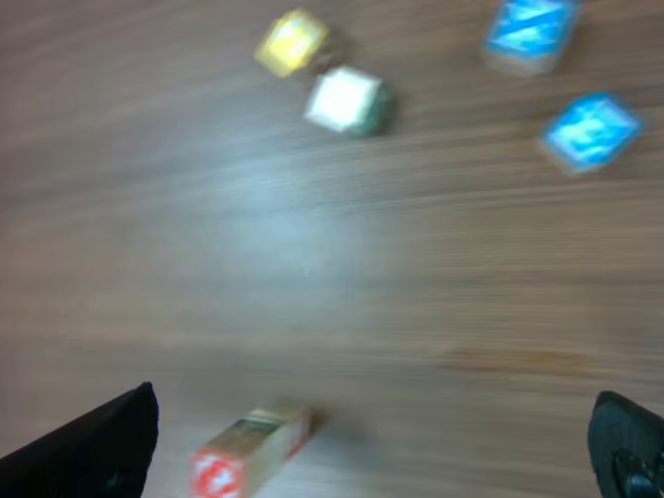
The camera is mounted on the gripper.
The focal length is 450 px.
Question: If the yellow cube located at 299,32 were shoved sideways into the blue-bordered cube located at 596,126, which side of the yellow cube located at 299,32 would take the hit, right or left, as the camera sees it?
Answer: right

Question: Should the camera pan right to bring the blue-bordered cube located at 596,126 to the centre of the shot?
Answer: yes

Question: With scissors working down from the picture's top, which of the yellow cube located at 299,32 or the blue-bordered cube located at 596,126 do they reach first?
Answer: the yellow cube

